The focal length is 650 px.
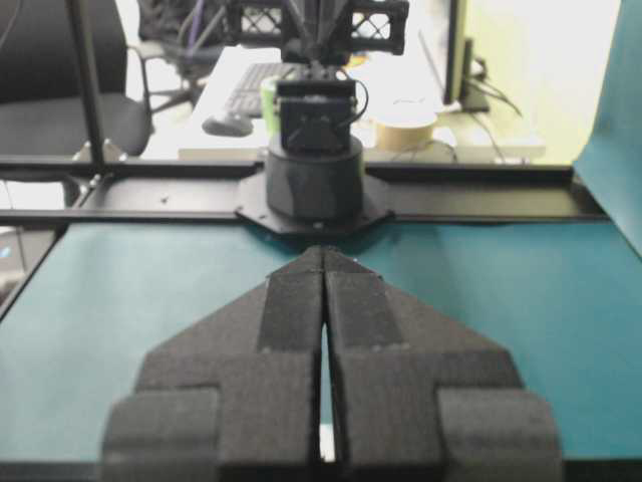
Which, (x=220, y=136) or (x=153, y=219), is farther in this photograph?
(x=220, y=136)

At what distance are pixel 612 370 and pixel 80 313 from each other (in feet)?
1.320

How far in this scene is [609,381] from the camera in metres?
0.444

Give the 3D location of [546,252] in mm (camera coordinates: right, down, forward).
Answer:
(211, 2, 601)

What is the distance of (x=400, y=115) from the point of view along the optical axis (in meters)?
0.924

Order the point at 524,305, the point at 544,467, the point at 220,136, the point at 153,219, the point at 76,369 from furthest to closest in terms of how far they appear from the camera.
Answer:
the point at 220,136, the point at 153,219, the point at 524,305, the point at 76,369, the point at 544,467

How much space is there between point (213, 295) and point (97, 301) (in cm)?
9.4

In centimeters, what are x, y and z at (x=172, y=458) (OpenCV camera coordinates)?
(-1.7, 2.5, 7.8)

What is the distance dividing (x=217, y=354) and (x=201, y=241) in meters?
0.543

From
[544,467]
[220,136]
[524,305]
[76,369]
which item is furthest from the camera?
[220,136]

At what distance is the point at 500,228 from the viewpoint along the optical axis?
25.30 inches

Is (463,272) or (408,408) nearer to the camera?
(408,408)

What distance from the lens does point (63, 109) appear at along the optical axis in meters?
1.762

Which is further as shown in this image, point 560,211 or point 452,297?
point 560,211

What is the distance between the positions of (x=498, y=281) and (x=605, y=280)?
93 mm

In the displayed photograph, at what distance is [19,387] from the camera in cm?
44.8

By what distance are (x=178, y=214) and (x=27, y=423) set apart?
292 mm

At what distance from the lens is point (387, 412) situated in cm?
7.9

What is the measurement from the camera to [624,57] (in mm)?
620

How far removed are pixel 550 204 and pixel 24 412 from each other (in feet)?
1.756

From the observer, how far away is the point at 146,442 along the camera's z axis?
0.079 m

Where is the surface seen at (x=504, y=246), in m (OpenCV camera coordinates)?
(0.175, -0.004, 0.609)

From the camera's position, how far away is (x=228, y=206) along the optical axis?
0.697 metres
